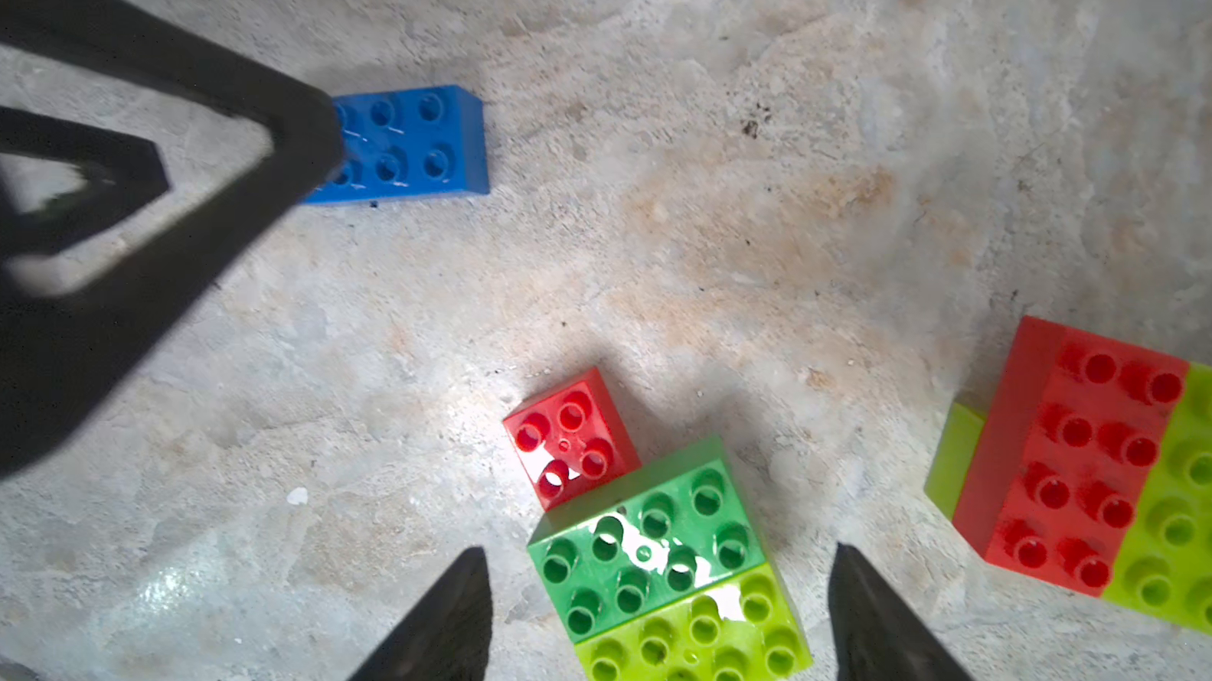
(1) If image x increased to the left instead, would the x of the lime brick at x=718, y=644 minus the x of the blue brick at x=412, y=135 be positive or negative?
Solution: Negative
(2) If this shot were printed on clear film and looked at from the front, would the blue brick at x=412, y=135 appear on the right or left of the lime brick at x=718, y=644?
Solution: Left
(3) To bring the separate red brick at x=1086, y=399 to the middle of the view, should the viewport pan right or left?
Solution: Right
